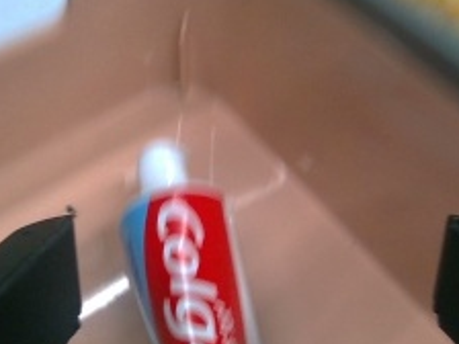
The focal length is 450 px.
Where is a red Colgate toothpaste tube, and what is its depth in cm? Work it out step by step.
Position in the image: (193, 299)
Endpoints: (145, 317), (245, 291)
Size in pixels = sqrt((245 - 145)^2 + (317 - 291)^2) = 103 px
Physical size: about 2.8 cm
Depth = focal length * physical size / size in pixels = 450 * 2.8 / 103 = 12.2 cm
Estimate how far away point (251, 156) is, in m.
0.189
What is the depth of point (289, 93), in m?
0.161
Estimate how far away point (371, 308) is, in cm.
16.1
